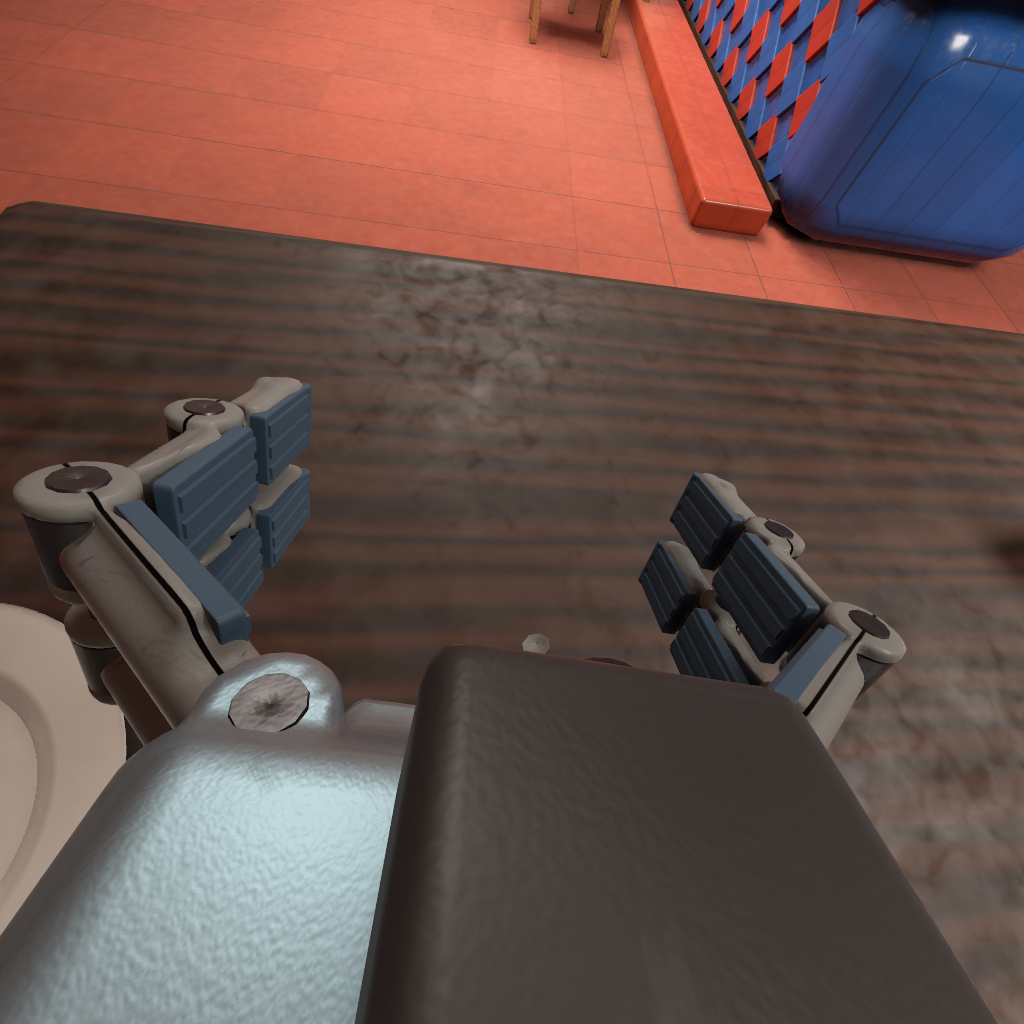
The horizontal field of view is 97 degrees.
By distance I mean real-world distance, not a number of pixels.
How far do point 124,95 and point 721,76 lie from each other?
10.700 ft

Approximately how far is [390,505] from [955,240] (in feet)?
9.85

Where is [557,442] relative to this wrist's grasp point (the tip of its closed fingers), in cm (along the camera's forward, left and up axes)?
(31.7, -5.2, 6.7)

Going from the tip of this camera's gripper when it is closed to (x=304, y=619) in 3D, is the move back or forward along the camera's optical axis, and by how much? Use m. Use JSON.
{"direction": "forward", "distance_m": 0.203}

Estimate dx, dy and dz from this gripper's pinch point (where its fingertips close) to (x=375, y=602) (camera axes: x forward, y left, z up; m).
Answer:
(0.216, 0.107, -0.080)

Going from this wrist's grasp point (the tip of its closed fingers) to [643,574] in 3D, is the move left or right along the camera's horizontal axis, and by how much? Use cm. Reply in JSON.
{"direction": "right", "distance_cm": 5.4}

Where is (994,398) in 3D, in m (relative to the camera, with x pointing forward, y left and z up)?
(0.596, -0.643, 0.151)

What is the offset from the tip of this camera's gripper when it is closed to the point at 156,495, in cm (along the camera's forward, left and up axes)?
(-7.3, 5.6, -0.3)

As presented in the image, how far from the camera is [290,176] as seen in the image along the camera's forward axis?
1.90 meters

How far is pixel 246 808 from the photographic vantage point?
39mm

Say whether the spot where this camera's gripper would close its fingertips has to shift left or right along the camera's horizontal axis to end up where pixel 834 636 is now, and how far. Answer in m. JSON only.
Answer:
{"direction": "right", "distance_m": 0.068}

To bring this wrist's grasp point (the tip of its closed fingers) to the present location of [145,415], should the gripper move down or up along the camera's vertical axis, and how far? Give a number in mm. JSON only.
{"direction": "up", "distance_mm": 85}

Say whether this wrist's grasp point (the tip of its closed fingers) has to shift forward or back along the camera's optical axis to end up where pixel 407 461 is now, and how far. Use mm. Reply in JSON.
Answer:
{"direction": "forward", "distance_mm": 282}

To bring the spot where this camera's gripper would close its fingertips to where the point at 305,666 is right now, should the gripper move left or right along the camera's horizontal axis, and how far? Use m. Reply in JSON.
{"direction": "left", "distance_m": 0.020}

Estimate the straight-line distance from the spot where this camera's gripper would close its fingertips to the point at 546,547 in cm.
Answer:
26.4

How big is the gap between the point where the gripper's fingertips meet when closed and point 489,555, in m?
0.25

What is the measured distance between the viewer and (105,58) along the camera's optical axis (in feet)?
7.05

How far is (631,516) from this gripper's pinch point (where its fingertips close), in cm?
31.1

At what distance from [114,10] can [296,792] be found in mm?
4150

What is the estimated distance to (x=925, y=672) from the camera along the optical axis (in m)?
0.40
